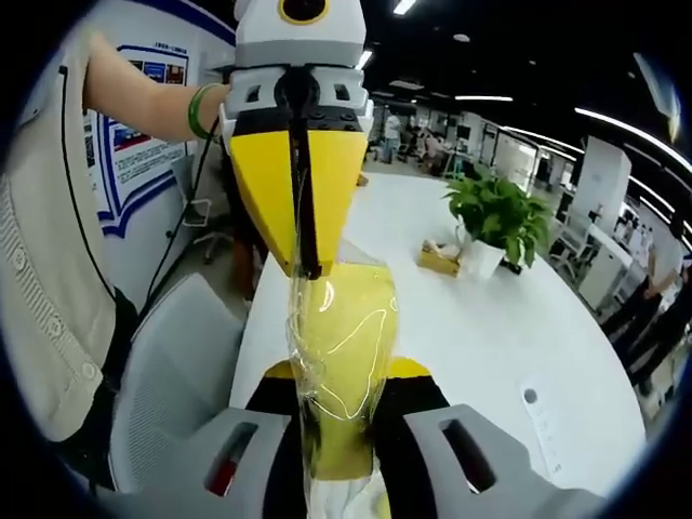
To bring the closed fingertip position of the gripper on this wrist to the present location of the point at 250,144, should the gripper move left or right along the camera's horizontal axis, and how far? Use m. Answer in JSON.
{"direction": "left", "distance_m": 0.047}

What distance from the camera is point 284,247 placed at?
2.58 inches

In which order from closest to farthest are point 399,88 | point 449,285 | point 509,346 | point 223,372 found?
point 223,372 < point 509,346 < point 449,285 < point 399,88

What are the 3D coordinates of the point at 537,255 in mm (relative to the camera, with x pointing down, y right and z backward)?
(2, 931, -832)

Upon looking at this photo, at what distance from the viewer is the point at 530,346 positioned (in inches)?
16.48

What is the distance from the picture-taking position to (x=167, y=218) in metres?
1.488

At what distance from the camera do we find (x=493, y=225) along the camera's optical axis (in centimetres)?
49.6

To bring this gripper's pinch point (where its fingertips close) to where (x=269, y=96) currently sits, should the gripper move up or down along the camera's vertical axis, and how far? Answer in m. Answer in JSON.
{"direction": "up", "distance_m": 0.129}

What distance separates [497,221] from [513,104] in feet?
18.371

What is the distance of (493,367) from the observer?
1.262ft

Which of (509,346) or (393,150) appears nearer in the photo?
(509,346)

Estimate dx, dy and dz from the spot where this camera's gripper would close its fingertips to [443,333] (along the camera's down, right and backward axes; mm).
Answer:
(125, 210, -344)

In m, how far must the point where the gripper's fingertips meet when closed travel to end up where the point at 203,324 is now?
0.355

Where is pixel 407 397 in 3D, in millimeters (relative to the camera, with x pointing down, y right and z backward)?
(51, 21, -68)

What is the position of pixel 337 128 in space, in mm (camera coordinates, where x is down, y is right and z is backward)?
(-54, -4, -85)

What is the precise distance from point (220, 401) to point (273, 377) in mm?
384

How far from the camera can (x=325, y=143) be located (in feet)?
0.264

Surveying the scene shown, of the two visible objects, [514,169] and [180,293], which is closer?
[180,293]

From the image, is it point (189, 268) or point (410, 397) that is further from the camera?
point (189, 268)

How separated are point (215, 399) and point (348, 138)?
455 millimetres

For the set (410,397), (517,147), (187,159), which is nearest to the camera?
(410,397)

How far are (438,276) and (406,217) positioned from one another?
0.410 meters

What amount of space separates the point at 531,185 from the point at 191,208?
668.0 centimetres

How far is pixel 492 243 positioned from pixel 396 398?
0.657 meters

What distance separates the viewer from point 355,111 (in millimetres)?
91

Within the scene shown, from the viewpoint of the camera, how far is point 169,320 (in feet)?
0.913

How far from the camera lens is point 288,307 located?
1.656ft
